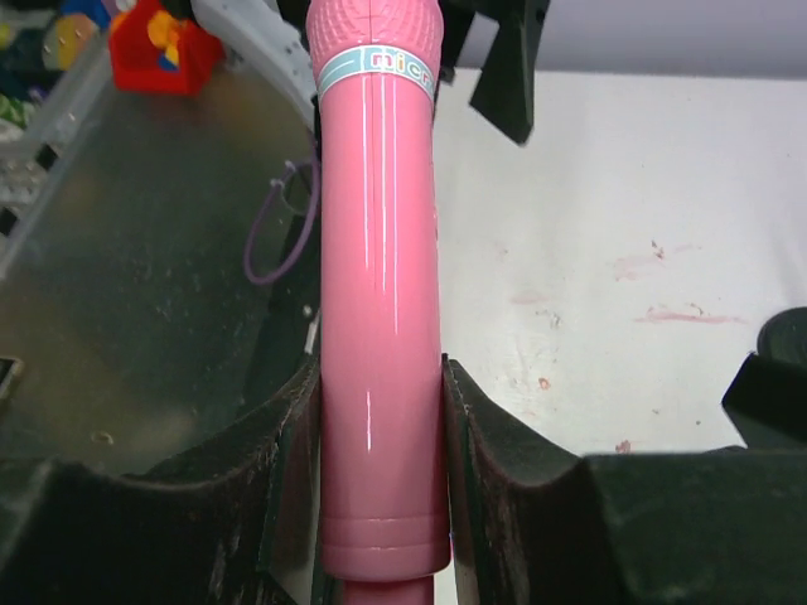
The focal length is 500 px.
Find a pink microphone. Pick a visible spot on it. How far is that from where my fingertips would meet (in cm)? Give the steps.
Where the fingertips would meet: pixel (386, 370), depth ≈ 14.9 cm
Pink microphone: pixel (373, 47), depth ≈ 14.1 cm
Forward = object depth - fingertip depth = 14.1 - 14.9 = -0.8 cm
Right of the fingertips ≈ -0.3 cm
Down from the fingertips ≈ -9.4 cm
Total distance = sqrt(forward^2 + right^2 + down^2) = sqrt((-0.8)^2 + (-0.3)^2 + (-9.4)^2) = 9.4 cm
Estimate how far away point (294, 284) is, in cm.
57.7
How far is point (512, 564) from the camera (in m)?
0.058
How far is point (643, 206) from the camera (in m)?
0.591
